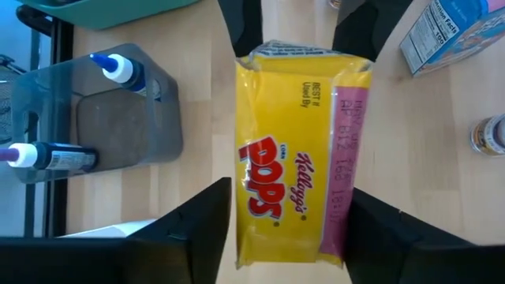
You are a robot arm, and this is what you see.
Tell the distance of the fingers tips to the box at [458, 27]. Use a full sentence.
Measured from the fingertips, the box at [458, 27] is 0.194 metres away.
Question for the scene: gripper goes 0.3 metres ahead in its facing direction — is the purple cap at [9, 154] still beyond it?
nope
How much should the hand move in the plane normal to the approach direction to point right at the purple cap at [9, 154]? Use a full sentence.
The in-plane displacement from the gripper axis to the purple cap at [9, 154] amounts to 0.283 metres to the left and 0.051 metres down.
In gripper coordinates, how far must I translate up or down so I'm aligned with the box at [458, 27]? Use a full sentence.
The gripper's vertical error to the box at [458, 27], expressed in its own frame, is 0.073 metres up.
